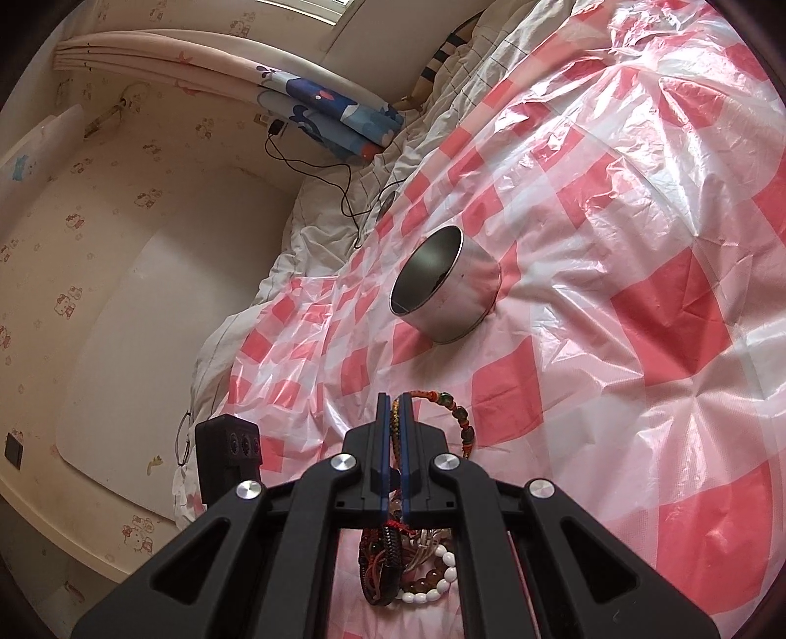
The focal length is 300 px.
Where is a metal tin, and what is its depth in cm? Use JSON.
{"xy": [446, 287], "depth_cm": 22.4}
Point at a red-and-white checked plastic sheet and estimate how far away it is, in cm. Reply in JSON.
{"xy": [620, 174], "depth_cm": 13.2}
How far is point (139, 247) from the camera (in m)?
0.744
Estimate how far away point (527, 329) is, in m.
0.175
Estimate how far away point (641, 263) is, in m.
0.113
